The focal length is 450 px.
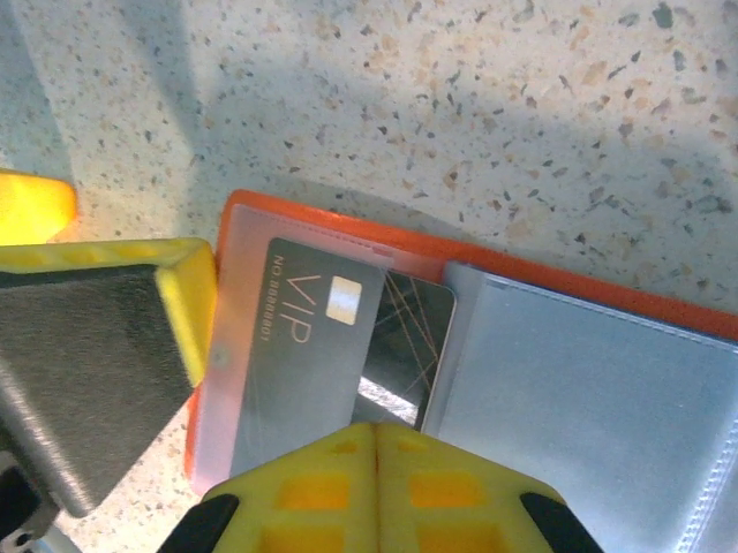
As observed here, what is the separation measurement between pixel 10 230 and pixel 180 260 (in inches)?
4.46

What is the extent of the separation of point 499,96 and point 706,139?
0.042m

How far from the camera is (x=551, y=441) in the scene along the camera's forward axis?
95mm

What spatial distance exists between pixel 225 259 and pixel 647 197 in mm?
108

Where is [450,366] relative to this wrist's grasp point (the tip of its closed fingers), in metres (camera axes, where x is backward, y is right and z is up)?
(-0.011, 0.017, 0.015)

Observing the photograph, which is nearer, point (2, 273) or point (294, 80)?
point (2, 273)

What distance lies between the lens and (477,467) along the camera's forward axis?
0.234ft

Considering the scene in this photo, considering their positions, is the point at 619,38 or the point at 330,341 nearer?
the point at 619,38

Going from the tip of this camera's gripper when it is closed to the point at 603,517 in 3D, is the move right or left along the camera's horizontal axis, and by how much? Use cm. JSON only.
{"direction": "right", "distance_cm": 4.7}

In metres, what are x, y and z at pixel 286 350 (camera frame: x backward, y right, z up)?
(-0.124, -0.023, -0.019)

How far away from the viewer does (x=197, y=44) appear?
0.146 metres

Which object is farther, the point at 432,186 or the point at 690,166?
the point at 432,186

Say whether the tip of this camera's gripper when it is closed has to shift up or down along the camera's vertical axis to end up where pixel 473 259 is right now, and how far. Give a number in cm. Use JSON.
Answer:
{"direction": "up", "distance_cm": 4.0}

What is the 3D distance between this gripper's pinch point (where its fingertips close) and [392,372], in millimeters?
22

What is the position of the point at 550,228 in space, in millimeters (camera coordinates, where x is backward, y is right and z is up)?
(-102, 41, 12)

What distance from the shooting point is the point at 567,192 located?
0.099 m

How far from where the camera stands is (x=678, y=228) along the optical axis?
0.296ft

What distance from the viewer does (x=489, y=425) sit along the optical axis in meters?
0.101

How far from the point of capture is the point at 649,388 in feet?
0.286

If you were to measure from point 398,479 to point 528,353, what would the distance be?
0.142 feet

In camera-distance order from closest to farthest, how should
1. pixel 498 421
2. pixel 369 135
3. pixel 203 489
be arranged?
pixel 498 421 → pixel 369 135 → pixel 203 489

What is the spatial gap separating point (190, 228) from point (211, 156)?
0.026 meters

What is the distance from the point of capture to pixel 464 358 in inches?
4.03

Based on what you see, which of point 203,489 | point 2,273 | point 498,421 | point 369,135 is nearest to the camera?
point 2,273

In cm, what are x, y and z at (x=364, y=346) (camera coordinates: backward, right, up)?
(-11.4, -0.1, -1.6)

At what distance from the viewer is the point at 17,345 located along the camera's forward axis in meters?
0.077
